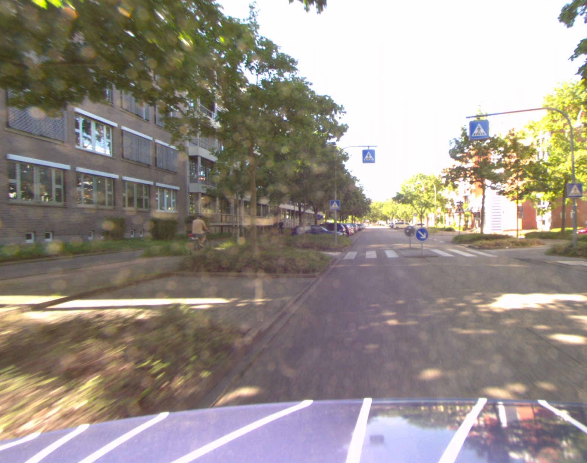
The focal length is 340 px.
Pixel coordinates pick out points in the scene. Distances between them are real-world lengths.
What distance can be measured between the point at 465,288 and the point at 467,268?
3.45 m

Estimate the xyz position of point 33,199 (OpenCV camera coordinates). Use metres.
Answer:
(-12.99, -1.68, 21.31)

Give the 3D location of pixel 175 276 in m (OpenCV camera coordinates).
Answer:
(-3.26, 1.31, 11.12)

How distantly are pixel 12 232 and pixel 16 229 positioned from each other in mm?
244

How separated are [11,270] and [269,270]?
8094mm

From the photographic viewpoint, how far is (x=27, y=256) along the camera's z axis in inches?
561

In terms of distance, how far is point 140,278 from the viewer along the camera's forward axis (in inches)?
403

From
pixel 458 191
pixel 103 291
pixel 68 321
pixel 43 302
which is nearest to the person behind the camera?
pixel 68 321

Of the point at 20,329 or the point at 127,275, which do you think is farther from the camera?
the point at 127,275

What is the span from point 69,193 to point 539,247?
2672 centimetres

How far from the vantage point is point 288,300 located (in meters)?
7.70

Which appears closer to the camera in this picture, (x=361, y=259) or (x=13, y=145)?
(x=361, y=259)

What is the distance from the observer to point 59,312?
744 centimetres

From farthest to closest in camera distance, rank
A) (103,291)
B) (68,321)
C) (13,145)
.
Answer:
(13,145) > (103,291) > (68,321)

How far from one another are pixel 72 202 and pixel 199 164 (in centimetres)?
1372

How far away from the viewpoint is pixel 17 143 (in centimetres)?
2037

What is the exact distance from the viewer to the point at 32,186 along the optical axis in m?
25.5

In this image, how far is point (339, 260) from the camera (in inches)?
609

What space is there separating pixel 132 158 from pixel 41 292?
79.1 ft

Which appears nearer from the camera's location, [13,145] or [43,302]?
[43,302]

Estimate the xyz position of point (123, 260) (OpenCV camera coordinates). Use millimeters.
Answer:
(-6351, 1119, 15314)

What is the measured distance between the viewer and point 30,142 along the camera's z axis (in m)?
21.0

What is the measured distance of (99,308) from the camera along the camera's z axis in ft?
25.1
